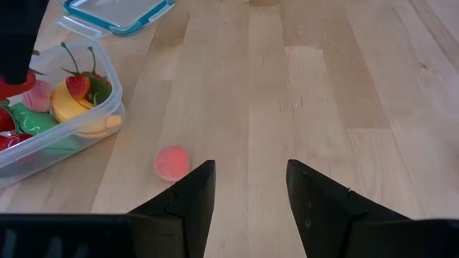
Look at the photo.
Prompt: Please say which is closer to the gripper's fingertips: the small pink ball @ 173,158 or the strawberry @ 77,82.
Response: The small pink ball.

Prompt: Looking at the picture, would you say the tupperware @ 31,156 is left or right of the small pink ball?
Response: Left.

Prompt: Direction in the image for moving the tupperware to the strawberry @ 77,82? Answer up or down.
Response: Up.

